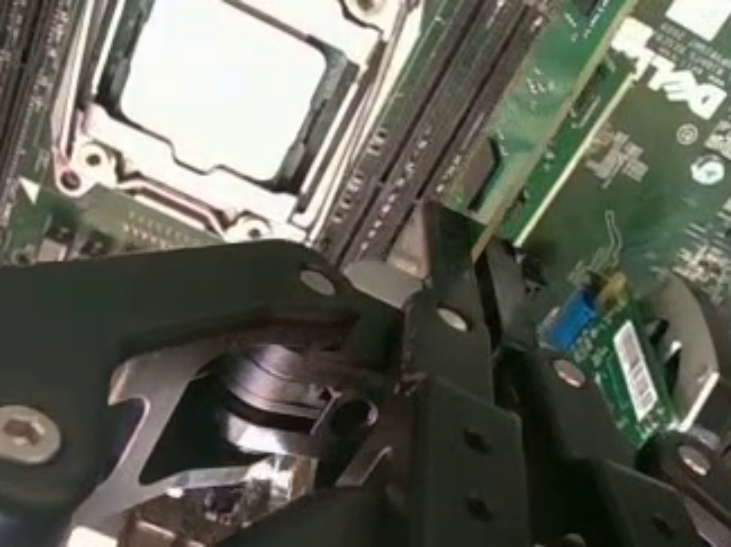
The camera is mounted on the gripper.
Which is closer: point x=340, y=446, point x=495, y=444? Reply in plain English. Point x=495, y=444, I think.
Length of the straight line joining point x=570, y=302 and point x=495, y=444 in cm? Reply in plain English. Around 16.3 centimetres.
depth of point x=567, y=183
Report lengths in cm. Reply in plain English. About 23.6 centimetres.
What is the direct line distance between point x=567, y=183 and point x=504, y=372 in cm? Reply in plain English. That's roughly 11.5 centimetres.
What's the z-distance of point x=504, y=372 from the camera in cm? Reply in plain English. Roughly 13.4 centimetres from the viewpoint.
